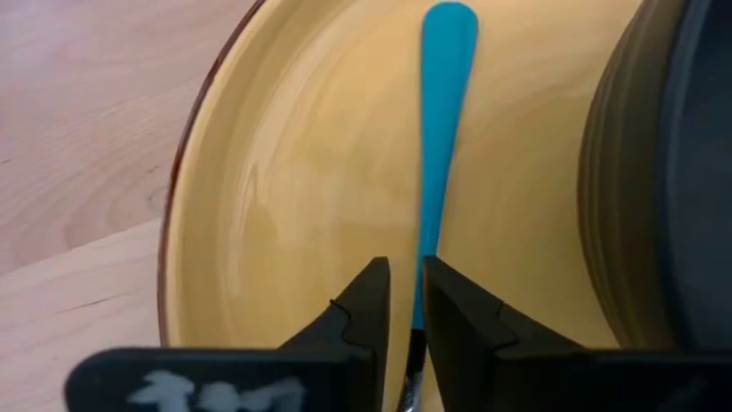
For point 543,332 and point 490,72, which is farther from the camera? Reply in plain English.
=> Farther: point 490,72
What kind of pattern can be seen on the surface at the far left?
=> It has a pale wood grain with a few small dark streaks.
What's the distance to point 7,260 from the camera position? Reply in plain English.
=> About 13.0 cm.
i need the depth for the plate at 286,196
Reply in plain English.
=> Its depth is about 11.9 cm.
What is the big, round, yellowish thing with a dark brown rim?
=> A plate or shallow dish.
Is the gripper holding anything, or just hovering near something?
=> Its black fingers are at the lower part of the utensil with the blue handle, but it isn't clear whether they are gripping it.
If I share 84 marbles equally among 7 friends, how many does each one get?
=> Each friend gets 12 marbles.
